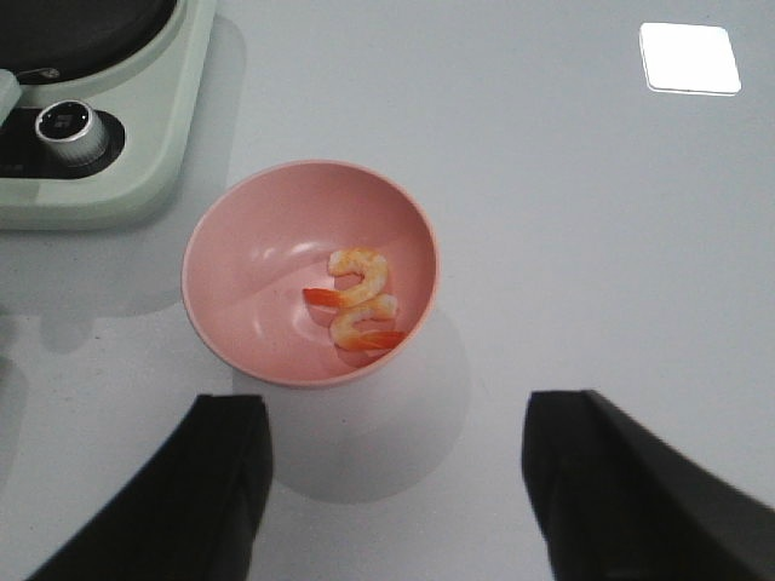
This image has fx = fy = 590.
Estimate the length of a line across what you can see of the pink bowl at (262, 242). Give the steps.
Real size ≈ 13.4 cm
Edge pixels: (182, 274), (438, 274)
Apparent size = 438 − 182 = 256 px
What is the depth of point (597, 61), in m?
0.47
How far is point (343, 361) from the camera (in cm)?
34.1
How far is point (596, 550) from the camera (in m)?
0.08
